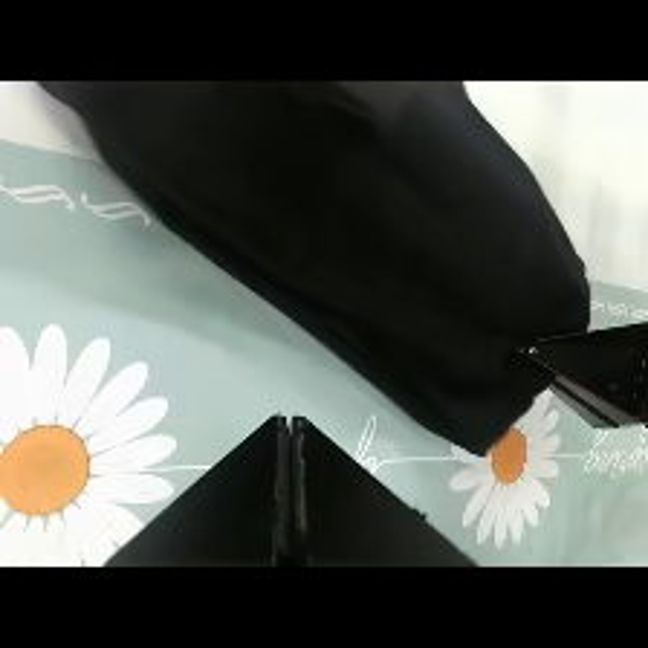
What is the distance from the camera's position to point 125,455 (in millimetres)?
304

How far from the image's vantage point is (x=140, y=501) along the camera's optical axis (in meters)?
0.308

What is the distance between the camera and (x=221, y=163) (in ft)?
1.078

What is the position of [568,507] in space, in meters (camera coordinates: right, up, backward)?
(0.192, -0.125, -0.501)

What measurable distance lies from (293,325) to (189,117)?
0.113 metres

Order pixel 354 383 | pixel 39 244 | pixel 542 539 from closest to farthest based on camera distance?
pixel 39 244
pixel 354 383
pixel 542 539

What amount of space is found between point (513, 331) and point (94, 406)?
0.258 metres

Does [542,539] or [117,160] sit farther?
[542,539]

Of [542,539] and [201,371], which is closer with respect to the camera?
[201,371]

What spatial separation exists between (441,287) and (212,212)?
148mm

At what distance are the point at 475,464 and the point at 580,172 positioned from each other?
0.751 feet

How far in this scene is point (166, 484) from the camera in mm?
315

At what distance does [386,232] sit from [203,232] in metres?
0.110

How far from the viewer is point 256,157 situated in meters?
0.339

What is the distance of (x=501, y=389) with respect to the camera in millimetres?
433

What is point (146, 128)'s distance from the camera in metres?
0.307

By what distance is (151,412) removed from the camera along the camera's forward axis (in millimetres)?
311

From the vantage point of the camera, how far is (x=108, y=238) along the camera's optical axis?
0.982ft

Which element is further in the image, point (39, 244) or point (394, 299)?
point (394, 299)

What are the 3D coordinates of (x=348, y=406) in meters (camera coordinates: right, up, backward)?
(0.025, -0.039, -0.379)

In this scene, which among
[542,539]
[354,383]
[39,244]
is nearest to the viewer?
[39,244]

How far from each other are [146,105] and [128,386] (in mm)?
124

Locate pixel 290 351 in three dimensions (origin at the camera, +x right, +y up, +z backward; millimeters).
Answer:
(-6, -8, -356)
